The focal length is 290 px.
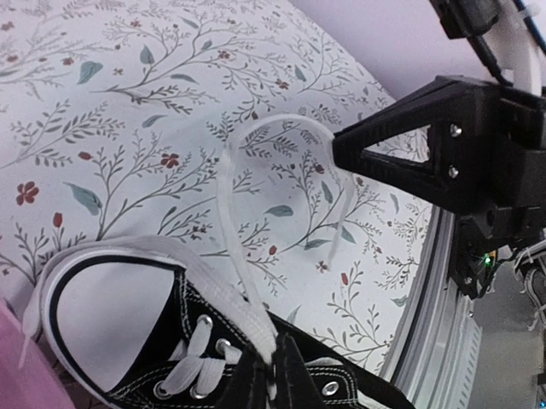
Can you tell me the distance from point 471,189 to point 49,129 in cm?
26.3

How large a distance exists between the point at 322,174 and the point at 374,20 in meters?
0.396

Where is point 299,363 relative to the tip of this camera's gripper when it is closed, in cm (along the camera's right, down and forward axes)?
(0.8, -0.5, -2.0)

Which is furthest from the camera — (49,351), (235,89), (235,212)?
(235,89)

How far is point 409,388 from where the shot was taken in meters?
0.209

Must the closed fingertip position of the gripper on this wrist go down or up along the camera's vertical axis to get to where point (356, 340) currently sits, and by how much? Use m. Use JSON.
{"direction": "down", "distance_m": 0.061}

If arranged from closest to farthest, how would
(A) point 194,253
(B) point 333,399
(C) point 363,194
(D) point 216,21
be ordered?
(B) point 333,399
(A) point 194,253
(C) point 363,194
(D) point 216,21

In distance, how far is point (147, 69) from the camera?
9.05 inches

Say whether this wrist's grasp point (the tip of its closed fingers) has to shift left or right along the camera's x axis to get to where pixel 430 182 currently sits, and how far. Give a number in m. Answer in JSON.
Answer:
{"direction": "right", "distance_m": 0.081}

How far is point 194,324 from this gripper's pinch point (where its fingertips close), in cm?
5.0

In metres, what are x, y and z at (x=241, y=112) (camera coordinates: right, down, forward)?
(-0.027, -0.083, 0.263)

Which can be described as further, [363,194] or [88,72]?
[363,194]

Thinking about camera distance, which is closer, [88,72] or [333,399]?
[333,399]

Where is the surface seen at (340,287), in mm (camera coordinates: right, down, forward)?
(57, 71, 226)

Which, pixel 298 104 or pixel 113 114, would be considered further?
pixel 298 104

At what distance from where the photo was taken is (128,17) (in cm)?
25.0

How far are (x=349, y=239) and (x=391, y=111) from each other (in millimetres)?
147

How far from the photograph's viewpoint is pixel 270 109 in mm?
287

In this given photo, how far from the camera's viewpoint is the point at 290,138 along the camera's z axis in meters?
0.279

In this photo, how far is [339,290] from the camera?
0.736 feet

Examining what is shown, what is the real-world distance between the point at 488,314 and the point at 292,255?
368 millimetres

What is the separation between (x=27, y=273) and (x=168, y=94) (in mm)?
178

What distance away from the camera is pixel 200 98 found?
0.803ft

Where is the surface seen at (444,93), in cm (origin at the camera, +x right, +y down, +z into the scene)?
(8.3, -5.1, 11.6)

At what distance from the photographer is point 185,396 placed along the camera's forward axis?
4.18 inches

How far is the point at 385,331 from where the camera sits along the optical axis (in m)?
0.227

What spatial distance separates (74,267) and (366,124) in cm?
15.4
